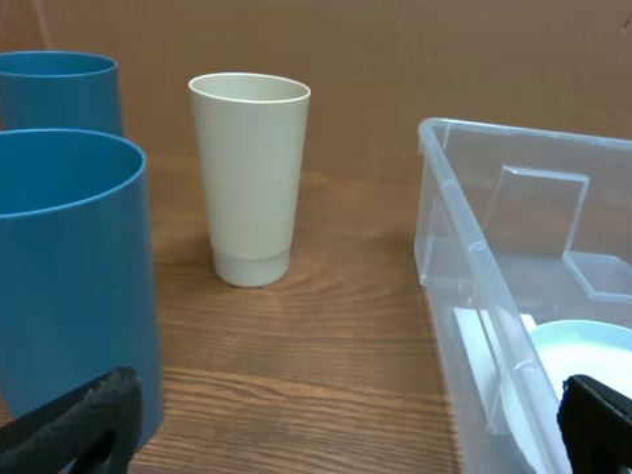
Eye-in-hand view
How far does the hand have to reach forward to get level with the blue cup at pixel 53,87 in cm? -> 23.5 cm
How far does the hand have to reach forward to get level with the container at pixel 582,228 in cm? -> 34.1 cm
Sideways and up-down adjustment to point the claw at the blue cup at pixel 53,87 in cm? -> left: 20.6 cm / up: 3.7 cm
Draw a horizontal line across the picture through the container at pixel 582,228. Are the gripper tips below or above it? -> below
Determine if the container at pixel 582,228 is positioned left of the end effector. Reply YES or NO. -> NO
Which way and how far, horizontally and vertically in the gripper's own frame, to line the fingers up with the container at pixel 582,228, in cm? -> right: 24.3 cm / down: 11.8 cm
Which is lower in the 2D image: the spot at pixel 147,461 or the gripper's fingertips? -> the spot at pixel 147,461
